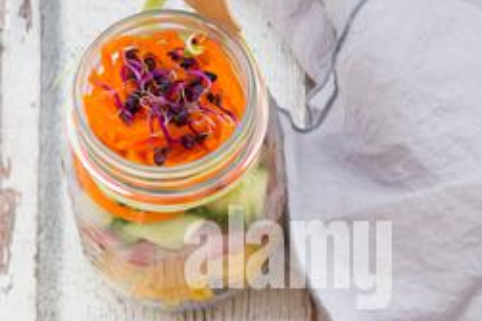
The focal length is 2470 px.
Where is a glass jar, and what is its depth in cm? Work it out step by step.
Pixel: (173, 191)
Edge pixels: (169, 306), (185, 14)
Span in the image = √((185 - 169)² + (306 - 14)²) = 292 px
Actual span ≈ 12.9 cm
Depth = focal length × actual span / span in the image = 2470 × 12.9 / 292 = 109.1 cm
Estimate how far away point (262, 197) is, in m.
1.106
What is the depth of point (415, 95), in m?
1.125
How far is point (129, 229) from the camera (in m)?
1.090
